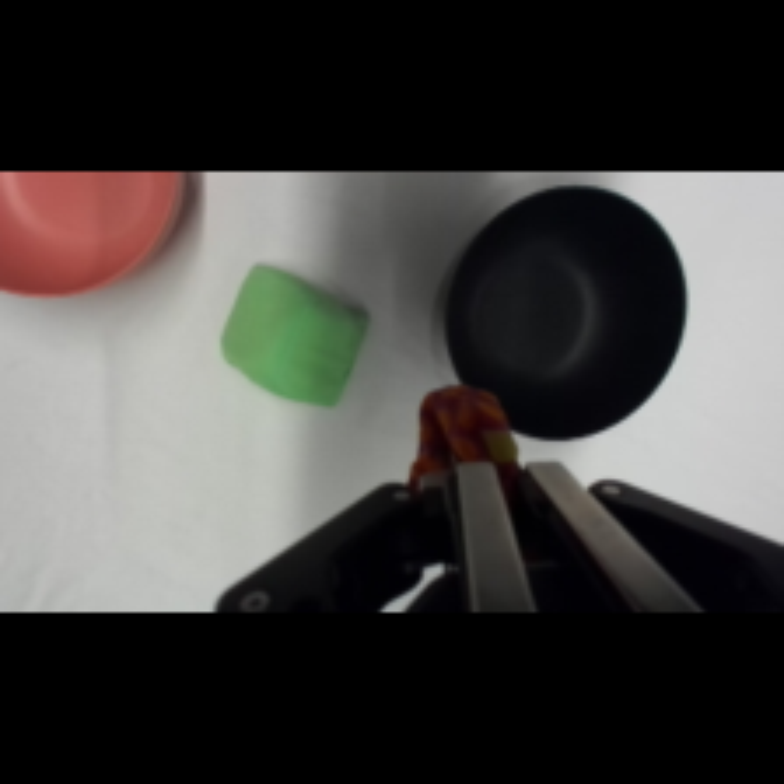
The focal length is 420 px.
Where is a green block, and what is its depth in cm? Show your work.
Pixel: (292, 334)
Opposite edges: (232, 307), (351, 367)
Size in the image = √((351 - 232)² + (367 - 307)²) = 133 px
True size ≈ 10.0 cm
Distance = focal length × true size / size in the image = 420 × 10.0 / 133 = 31.6 cm
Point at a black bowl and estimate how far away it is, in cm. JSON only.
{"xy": [565, 306], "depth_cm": 35.4}
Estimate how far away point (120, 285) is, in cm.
32.2
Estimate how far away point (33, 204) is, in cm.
30.4
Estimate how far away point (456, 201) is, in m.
0.333
